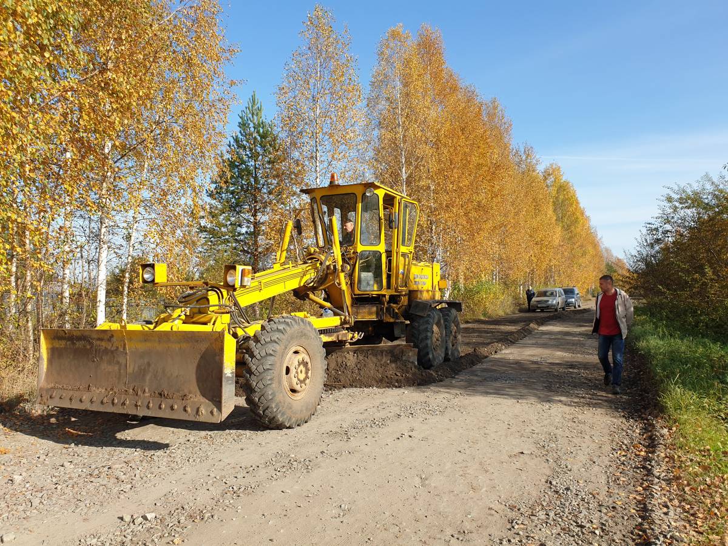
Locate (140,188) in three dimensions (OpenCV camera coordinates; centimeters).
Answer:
(-412, -155, 919)

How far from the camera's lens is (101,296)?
8.98m

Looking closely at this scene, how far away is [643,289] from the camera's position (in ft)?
55.8

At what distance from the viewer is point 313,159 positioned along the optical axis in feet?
56.3

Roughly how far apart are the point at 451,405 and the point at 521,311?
29.4 metres

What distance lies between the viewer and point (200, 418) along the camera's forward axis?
4.80 m

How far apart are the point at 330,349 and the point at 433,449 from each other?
12.6 feet

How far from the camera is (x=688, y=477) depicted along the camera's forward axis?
4.13 meters

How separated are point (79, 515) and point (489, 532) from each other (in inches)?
112

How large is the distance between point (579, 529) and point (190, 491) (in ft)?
9.36

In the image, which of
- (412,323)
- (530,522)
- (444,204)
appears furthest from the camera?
(444,204)

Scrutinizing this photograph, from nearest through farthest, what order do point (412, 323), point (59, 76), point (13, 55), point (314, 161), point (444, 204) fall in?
point (13, 55)
point (59, 76)
point (412, 323)
point (314, 161)
point (444, 204)

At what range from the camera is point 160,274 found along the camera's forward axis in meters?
6.04

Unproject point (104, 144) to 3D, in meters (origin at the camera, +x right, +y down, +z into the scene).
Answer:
(-4.54, -2.26, 8.72)

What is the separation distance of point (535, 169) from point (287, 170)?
29.1 meters

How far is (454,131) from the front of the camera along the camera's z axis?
22234mm

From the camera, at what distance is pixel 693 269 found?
13023 millimetres

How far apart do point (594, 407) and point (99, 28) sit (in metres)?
9.76

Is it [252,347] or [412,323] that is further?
[412,323]

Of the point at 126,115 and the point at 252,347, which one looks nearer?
the point at 252,347

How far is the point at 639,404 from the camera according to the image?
668 cm

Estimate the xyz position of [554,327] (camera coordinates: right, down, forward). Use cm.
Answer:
(772, 220, 2014)
